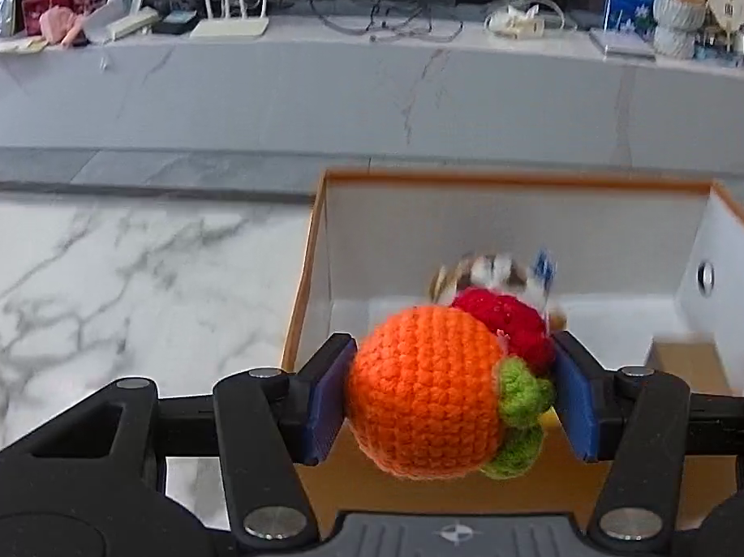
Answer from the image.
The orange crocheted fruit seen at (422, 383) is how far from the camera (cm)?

Maybe 11.8 centimeters.

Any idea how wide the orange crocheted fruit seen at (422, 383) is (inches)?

1.3 inches or so.

